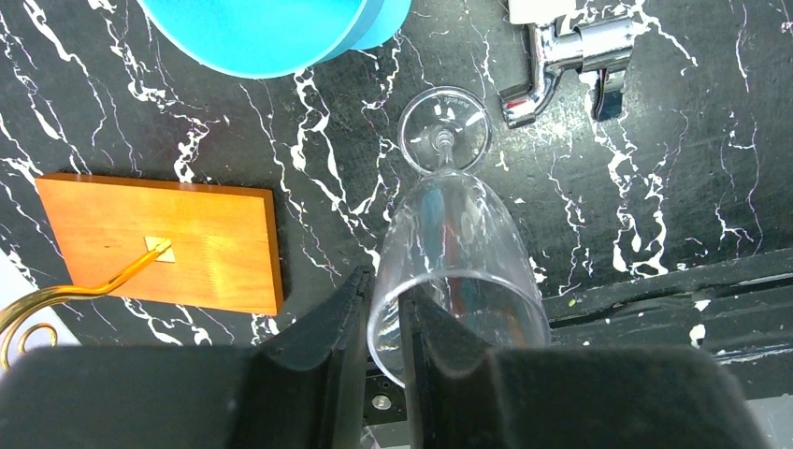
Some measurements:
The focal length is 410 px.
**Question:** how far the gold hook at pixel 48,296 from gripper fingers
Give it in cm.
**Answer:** 24.2

